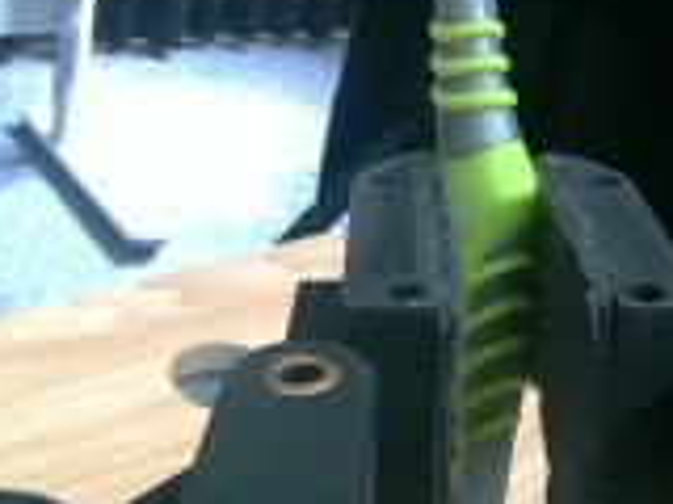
Prompt: When you look at this photo, can you tell me which of the two, the point at column 241, row 157 or the point at column 52, row 459, is positioned farther away from the camera that took it? Return JSON.
Response: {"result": "point at column 241, row 157"}

Prompt: I'm checking: the point at column 334, row 65 further than 5 m from the camera? Return JSON.
Response: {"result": false}

Prompt: Determine whether the point at column 637, row 245 or the point at column 174, row 18 is closer to the camera. Return JSON.
Response: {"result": "point at column 637, row 245"}

Prompt: Depth of the point at column 220, row 77 minus depth of the point at column 468, row 266, in m? Return JSON.
Response: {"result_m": 2.08}

Prompt: How far is the point at column 174, row 18 from the point at column 334, row 65, in m? Return JSON.
Response: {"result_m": 0.46}

